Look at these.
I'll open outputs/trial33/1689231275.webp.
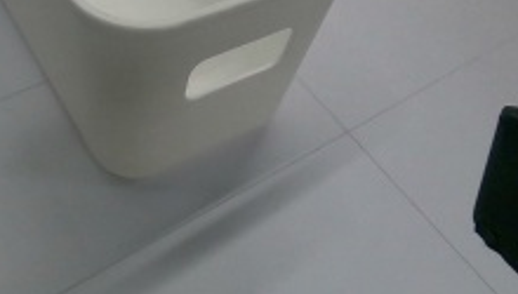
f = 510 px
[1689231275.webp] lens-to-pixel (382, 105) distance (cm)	26
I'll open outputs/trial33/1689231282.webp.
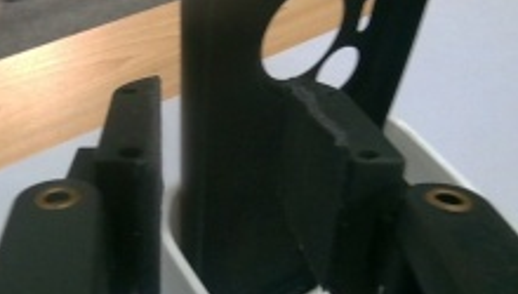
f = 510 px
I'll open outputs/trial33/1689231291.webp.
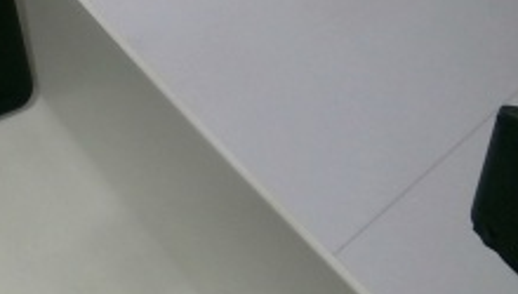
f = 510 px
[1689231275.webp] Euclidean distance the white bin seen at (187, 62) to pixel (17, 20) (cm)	12
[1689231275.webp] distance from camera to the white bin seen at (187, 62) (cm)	15
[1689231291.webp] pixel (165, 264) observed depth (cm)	23
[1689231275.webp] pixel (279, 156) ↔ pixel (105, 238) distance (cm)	8
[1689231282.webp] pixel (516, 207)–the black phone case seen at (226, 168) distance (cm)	21
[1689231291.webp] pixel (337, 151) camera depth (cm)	31
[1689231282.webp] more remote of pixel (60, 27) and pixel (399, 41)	pixel (60, 27)
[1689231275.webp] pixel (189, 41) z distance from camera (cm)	14
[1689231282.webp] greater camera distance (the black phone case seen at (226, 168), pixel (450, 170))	pixel (450, 170)
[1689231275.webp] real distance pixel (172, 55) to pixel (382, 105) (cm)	15
